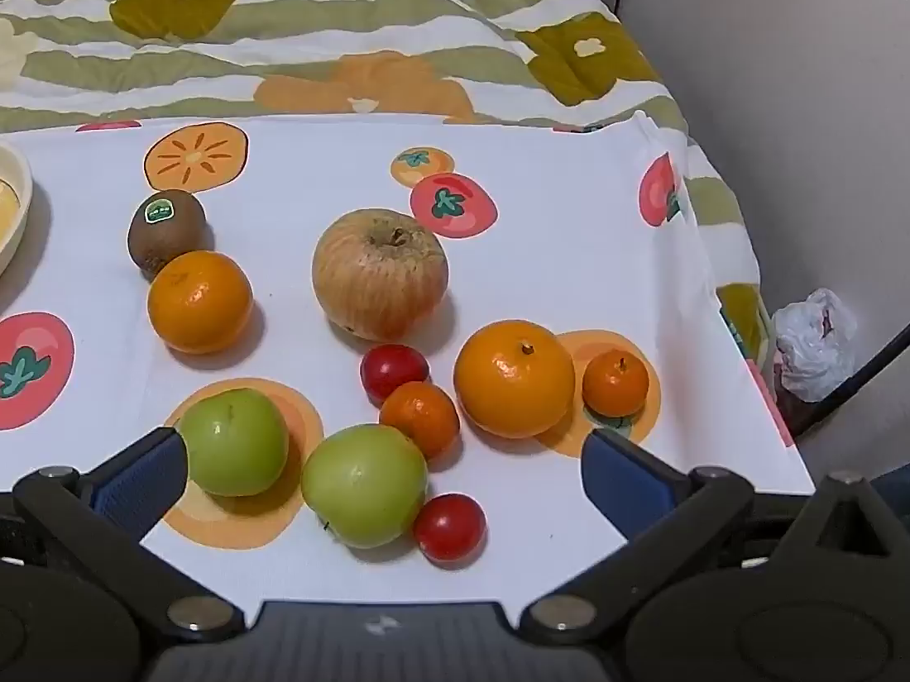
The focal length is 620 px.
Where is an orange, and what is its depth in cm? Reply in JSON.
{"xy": [514, 374], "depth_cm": 28.9}
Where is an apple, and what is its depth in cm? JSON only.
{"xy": [366, 479], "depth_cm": 25.5}
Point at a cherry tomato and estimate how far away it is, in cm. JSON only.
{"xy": [449, 527], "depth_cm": 26.1}
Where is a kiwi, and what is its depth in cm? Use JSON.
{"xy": [169, 225], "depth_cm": 35.7}
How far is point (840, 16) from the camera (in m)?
0.62
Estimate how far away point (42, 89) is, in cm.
83.0
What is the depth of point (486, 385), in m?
0.29
